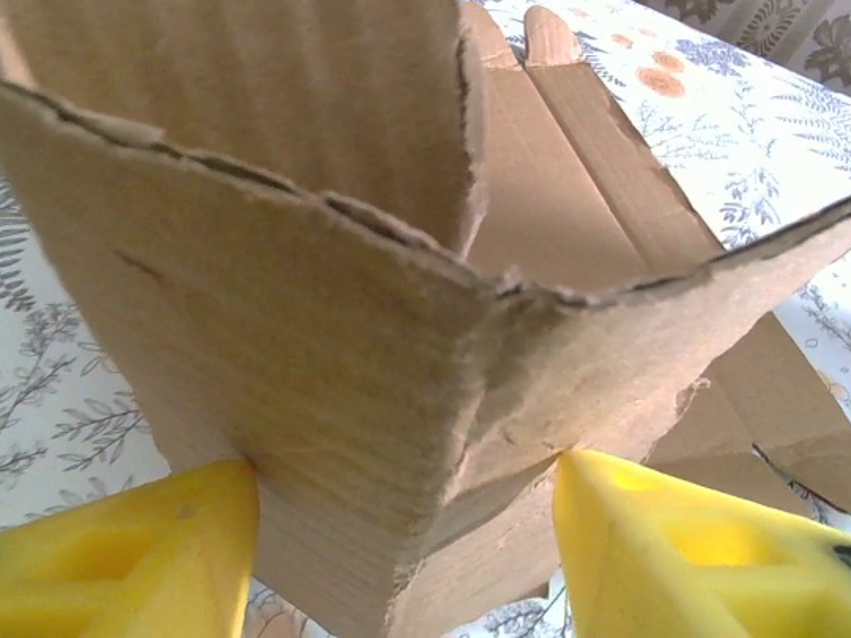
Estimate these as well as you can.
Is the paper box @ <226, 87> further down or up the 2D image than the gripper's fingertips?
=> up
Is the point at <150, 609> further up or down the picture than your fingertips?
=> down
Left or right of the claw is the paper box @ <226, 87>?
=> left
